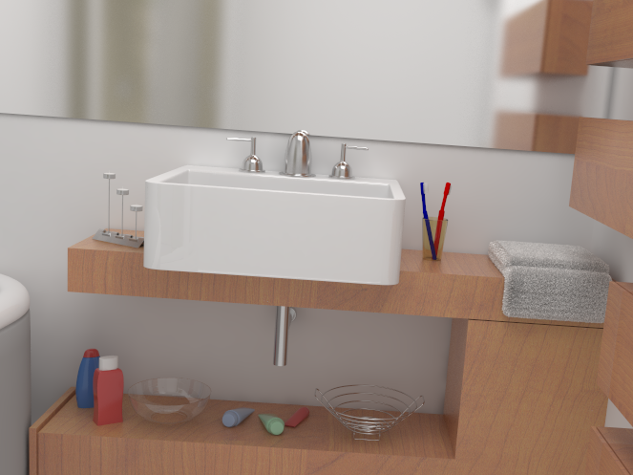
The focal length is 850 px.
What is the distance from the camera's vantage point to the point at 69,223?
8.88 ft

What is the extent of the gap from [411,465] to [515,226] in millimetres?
811

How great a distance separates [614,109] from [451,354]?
90 cm

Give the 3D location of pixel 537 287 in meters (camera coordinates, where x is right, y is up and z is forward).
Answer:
(0.60, -0.13, 2.26)

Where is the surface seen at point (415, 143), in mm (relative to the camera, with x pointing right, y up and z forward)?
(307, 288, 2611)

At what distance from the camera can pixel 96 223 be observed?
2703mm

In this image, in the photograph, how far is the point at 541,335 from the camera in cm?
232

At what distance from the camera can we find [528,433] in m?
2.37

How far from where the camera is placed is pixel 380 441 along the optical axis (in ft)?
8.19

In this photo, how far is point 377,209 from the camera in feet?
6.88

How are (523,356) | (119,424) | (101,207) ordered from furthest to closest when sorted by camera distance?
1. (101,207)
2. (119,424)
3. (523,356)

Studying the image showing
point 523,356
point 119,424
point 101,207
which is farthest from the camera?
point 101,207

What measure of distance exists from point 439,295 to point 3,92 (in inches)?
57.3

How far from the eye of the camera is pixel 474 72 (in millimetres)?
2558

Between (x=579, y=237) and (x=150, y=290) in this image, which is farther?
(x=579, y=237)

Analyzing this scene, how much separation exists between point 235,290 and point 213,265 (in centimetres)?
22

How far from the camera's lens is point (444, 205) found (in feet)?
8.24

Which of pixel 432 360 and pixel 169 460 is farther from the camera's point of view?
pixel 432 360

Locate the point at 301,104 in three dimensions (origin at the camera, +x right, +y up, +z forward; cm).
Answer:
(-5, 40, 260)

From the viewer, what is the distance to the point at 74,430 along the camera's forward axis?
2.47m

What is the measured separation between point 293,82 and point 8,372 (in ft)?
3.80

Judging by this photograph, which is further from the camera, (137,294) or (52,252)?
(52,252)

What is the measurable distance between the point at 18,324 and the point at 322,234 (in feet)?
2.93
